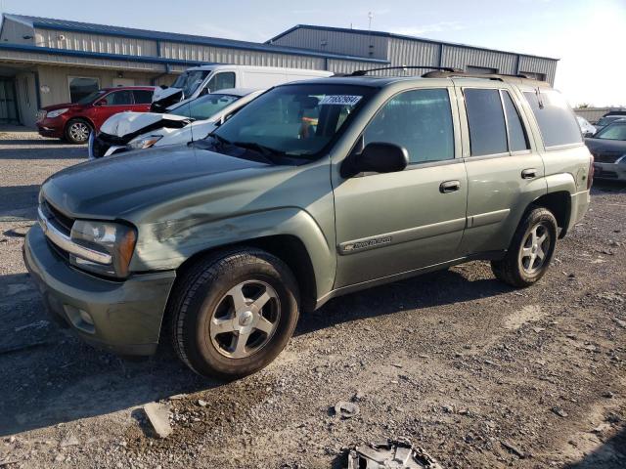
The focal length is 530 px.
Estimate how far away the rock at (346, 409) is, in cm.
297.1
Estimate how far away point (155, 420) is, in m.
2.81
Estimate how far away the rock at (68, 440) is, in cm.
262.5
